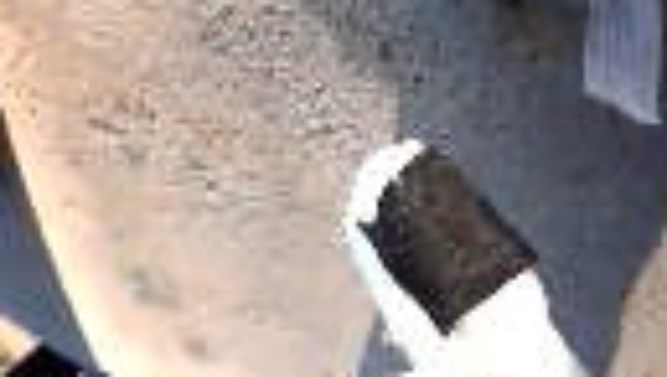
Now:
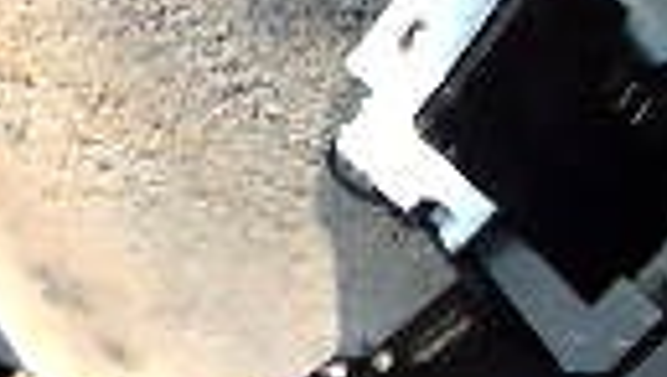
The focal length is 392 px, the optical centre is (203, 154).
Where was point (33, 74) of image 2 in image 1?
[157, 110]
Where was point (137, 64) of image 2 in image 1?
[250, 108]
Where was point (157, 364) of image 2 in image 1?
[233, 356]
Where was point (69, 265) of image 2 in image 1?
[166, 269]
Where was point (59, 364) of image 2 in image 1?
[135, 360]
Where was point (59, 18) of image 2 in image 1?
[185, 68]
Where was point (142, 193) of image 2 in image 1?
[242, 207]
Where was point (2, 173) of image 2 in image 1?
[115, 189]
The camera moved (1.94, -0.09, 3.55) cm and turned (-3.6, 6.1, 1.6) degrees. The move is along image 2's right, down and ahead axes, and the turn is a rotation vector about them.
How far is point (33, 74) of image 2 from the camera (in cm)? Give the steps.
In image 1: (157, 110)
Lens distortion: too large to triangulate
Depth ~ 12.3 cm
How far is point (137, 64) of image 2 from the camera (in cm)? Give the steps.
In image 1: (250, 108)
Lens distortion: small
With the camera's turn undone = (250, 108) rotated by (3.6, -6.1, -1.6) degrees = (207, 82)
Disparity in x = 207 - 137 = 70 px
Pixels from centre = 207 - 203 = 4 px
Depth = (focal length * move right - pixels from centre * move ahead) / disparity = (392 * 1.94 - 4 * 3.55) / 70 = (760.48 - 14.2) / 70 = 746.28 / 70 = 10.7 cm
